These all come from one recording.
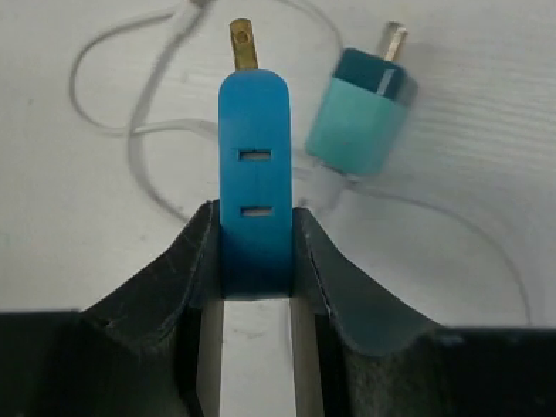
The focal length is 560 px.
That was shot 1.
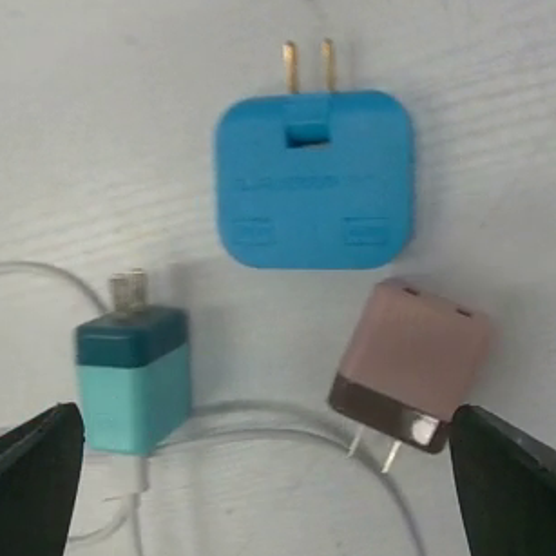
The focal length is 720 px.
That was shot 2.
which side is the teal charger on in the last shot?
left
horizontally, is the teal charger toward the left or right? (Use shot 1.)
right
